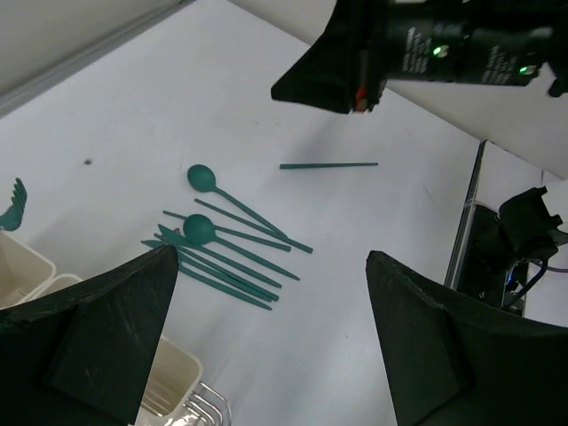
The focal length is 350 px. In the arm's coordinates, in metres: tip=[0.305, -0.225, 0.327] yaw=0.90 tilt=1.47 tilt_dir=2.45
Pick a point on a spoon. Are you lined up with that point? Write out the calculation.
Spoon: pixel (201, 179)
Going straight down, the gripper lands at: (220, 374)
Error right in the picture ≈ -0.058 m
Error up in the picture ≈ 0.263 m
Picture right, in the arm's axes = (cos(yaw), sin(yaw)) = (cos(0.90), sin(0.90)) = (0.622, 0.783)
Picture up, in the arm's axes = (-sin(yaw), cos(yaw)) = (-0.783, 0.622)
Move = error right × picture right + error up × picture up = -0.058 × (0.622, 0.783) + 0.263 × (-0.783, 0.622) = (-0.242, 0.118) m
Goal = tip + move = (0.305, -0.225) + (-0.242, 0.118) = (0.063, -0.107) m
Length of the move = √((-0.242)² + 0.118²) = 0.269 m
Lined up (within 0.02 m)? 0.269 ≥ 0.02, so no
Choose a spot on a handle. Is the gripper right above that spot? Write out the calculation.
Handle: pixel (225, 243)
Going straight down, the gripper lands at: (220, 374)
Error right in the picture ≈ -0.011 m
Error up in the picture ≈ 0.167 m
Picture right, in the arm's axes = (cos(yaw), sin(yaw)) = (cos(0.90), sin(0.90)) = (0.622, 0.783)
Picture up, in the arm's axes = (-sin(yaw), cos(yaw)) = (-0.783, 0.622)
Move = error right × picture right + error up × picture up = -0.011 × (0.622, 0.783) + 0.167 × (-0.783, 0.622) = (-0.138, 0.095) m
Goal = tip + move = (0.305, -0.225) + (-0.138, 0.095) = (0.167, -0.130) m
Length of the move = √((-0.138)² + 0.095²) = 0.168 m
Lined up (within 0.02 m)? 0.168 ≥ 0.02, so no
